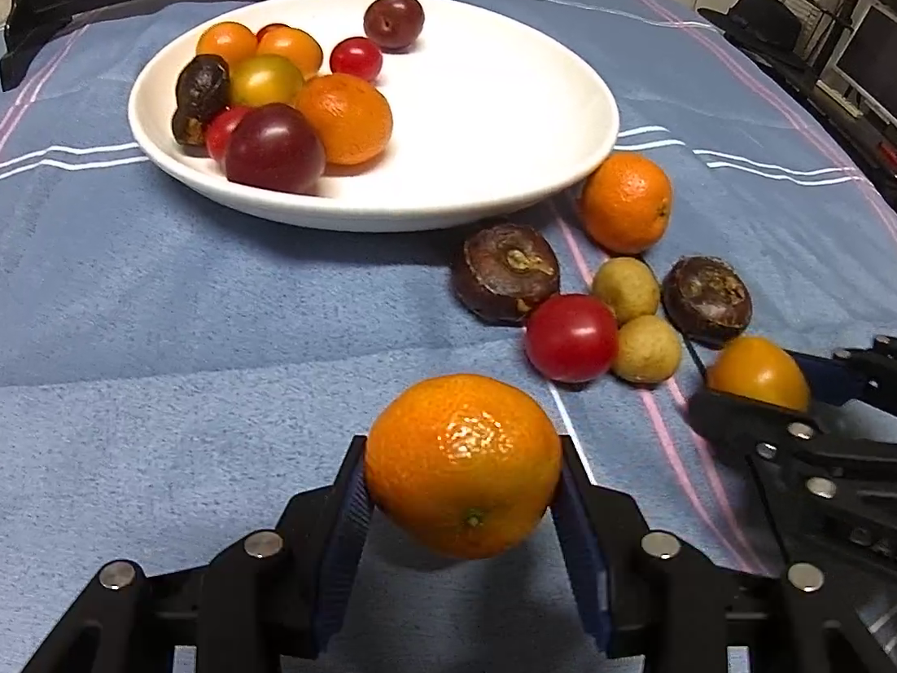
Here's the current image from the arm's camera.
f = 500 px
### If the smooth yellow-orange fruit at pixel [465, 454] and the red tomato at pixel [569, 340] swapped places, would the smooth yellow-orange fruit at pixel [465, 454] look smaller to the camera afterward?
yes

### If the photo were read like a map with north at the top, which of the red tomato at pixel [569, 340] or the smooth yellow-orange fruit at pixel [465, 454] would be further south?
the smooth yellow-orange fruit

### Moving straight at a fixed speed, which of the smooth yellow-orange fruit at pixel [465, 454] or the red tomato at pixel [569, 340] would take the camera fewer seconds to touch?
the smooth yellow-orange fruit

